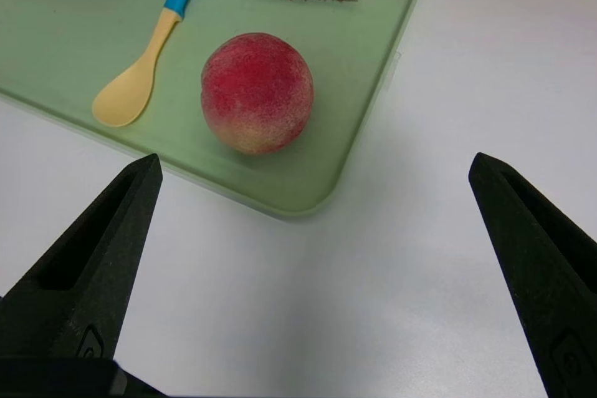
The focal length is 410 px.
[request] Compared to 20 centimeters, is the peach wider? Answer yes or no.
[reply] no
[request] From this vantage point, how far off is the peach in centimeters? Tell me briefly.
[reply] 22.8 centimeters from the camera.
